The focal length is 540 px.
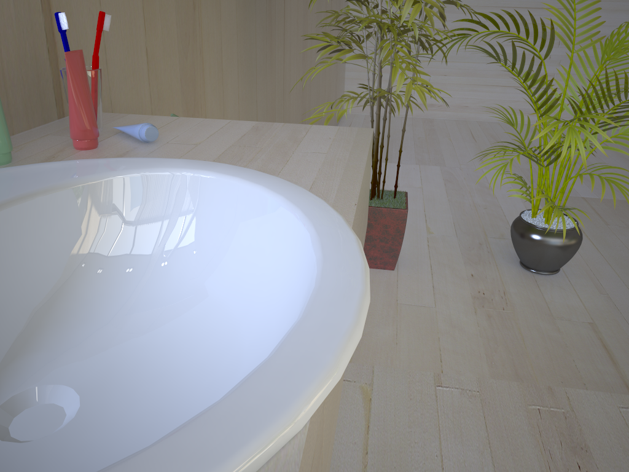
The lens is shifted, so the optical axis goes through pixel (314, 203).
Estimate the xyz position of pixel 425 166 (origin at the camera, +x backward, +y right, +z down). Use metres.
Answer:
(-3.43, 0.70, -0.23)

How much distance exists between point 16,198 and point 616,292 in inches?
104

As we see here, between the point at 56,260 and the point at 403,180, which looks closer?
the point at 56,260

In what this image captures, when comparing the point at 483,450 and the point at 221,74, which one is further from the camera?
the point at 221,74

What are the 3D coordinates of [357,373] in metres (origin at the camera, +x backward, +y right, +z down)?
(-1.52, 0.12, 0.48)

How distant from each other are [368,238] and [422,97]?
22.8 inches

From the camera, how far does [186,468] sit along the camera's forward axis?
0.24m

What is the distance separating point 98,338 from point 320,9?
3.60 meters

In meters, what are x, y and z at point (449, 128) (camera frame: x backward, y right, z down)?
(-5.64, 1.40, -0.77)

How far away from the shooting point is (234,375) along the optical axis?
0.46 meters

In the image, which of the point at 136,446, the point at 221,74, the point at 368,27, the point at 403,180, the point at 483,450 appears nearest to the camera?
the point at 136,446

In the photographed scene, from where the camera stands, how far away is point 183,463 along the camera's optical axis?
241mm

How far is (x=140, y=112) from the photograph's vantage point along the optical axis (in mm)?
1227

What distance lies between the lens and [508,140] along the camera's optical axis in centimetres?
523

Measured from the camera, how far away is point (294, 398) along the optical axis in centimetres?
28

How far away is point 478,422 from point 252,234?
40.8 inches

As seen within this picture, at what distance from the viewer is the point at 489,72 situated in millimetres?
5843

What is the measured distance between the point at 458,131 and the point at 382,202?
378 cm

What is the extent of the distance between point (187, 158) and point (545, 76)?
1460mm

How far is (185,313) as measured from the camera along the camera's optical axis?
0.59m

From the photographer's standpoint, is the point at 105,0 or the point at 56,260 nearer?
the point at 56,260

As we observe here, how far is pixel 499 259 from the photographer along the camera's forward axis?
2.21 meters

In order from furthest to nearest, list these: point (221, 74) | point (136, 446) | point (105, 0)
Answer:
point (221, 74), point (105, 0), point (136, 446)
